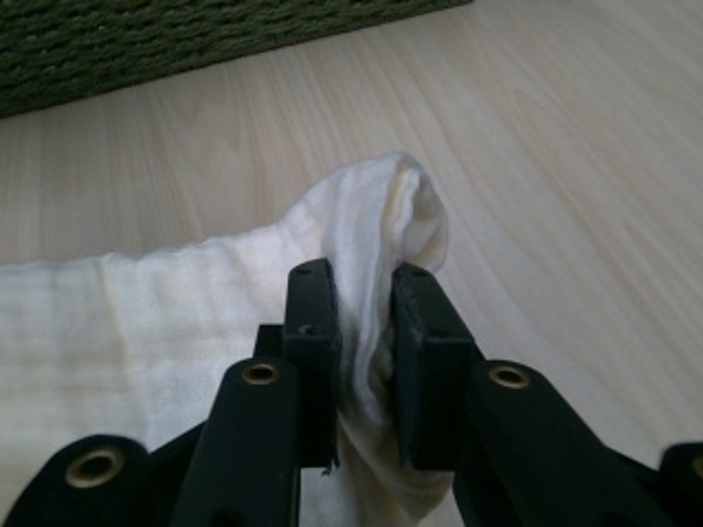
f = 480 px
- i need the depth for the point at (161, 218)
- around 23.5 cm
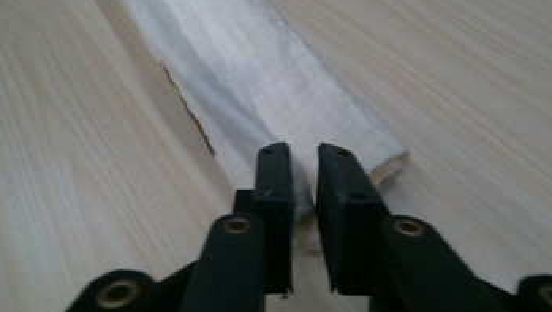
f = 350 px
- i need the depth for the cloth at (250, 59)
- around 15.4 cm
